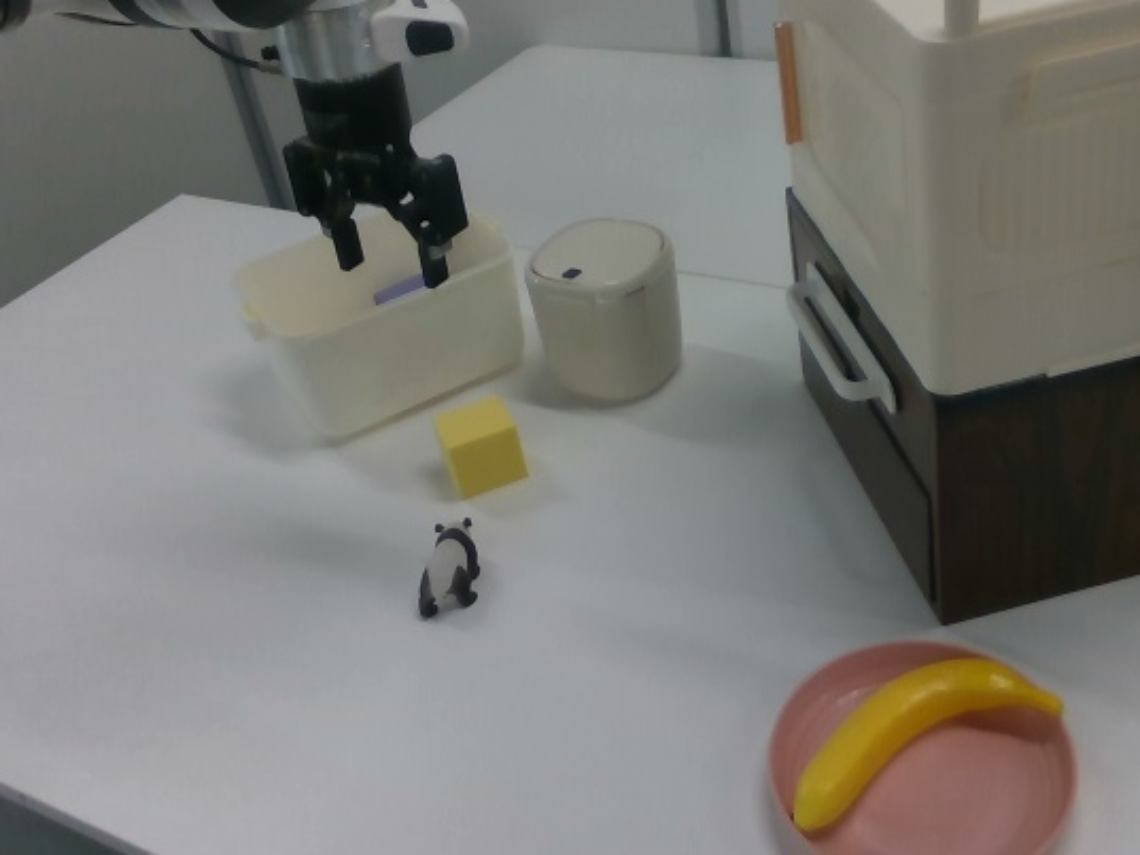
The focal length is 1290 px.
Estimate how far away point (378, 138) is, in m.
0.907
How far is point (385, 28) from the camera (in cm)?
87.0
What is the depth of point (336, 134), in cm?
90.0
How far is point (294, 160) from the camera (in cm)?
96.9
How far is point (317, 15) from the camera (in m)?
0.849
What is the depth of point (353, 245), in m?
1.011
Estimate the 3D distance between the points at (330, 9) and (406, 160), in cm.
12.4
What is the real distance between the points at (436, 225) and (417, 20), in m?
0.146
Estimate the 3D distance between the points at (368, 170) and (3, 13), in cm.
25.9
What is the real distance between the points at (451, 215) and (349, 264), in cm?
11.5
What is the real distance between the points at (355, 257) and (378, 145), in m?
0.136
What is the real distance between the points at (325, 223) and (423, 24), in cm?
19.1
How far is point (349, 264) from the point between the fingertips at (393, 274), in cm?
4.0
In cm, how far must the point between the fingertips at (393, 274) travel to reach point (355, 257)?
4.1
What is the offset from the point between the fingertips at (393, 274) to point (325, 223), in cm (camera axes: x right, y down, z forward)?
-5.0, -3.8, -1.1
